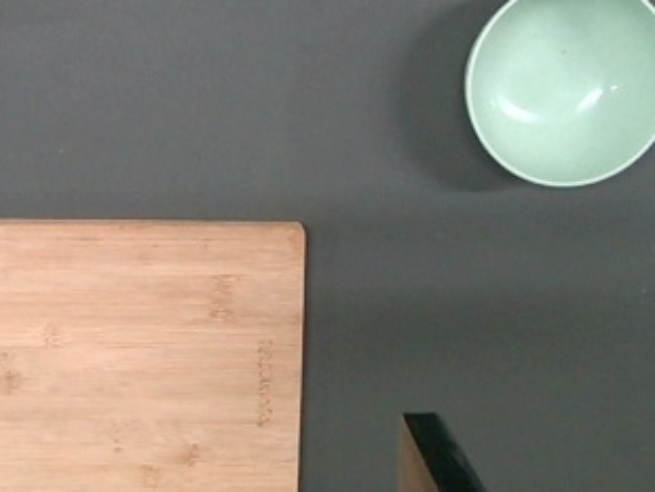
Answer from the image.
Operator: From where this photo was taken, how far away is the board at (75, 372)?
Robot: 59.2cm.
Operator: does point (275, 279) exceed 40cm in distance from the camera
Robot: Yep.
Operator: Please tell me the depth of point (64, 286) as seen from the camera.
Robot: 57.2cm.
